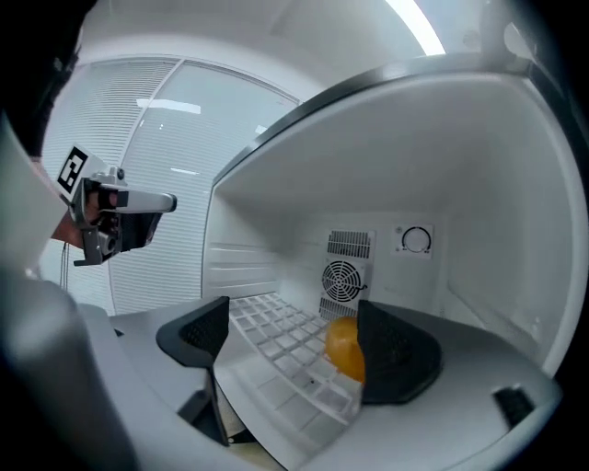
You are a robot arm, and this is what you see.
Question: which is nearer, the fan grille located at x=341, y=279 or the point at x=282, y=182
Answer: The point at x=282, y=182

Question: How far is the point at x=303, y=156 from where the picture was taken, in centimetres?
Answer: 11.6 cm

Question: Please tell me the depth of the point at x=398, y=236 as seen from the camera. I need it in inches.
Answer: 7.8 in

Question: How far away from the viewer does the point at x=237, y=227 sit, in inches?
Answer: 11.2 in

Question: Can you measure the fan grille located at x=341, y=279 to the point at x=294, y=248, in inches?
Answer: 6.0 in

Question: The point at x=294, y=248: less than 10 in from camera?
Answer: No

